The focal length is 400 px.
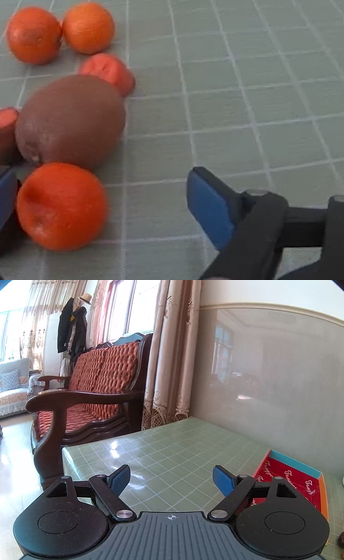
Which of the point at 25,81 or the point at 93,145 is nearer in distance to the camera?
the point at 93,145

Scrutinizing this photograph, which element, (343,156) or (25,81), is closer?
(343,156)

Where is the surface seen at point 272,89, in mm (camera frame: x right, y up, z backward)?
(64, 30, -248)

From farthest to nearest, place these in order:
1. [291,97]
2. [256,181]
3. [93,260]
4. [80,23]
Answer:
[80,23]
[291,97]
[256,181]
[93,260]

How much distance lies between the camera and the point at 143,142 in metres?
0.223

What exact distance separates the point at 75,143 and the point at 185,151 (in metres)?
0.063

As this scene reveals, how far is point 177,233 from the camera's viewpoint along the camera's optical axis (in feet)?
0.596

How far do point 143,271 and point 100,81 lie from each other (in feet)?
0.319

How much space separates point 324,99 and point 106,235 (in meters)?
0.153

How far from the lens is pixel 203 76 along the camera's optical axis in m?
0.259

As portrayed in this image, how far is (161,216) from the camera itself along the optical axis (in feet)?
0.618

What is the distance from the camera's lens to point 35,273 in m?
0.166

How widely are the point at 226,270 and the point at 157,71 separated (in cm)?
21.1

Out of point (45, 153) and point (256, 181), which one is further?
point (256, 181)

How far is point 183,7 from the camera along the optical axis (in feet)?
1.059

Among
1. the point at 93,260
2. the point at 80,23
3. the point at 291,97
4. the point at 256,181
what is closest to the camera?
the point at 93,260

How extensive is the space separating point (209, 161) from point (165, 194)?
1.21 inches

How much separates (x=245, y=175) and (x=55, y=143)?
3.76 inches

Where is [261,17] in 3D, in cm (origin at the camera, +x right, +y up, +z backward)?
(7.4, 9.5, -30.5)

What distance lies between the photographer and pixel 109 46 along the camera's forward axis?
0.290 meters

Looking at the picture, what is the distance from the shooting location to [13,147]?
0.200 meters

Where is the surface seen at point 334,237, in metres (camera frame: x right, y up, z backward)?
(0.034, -0.021, -0.078)

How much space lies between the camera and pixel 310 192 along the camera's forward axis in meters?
0.192
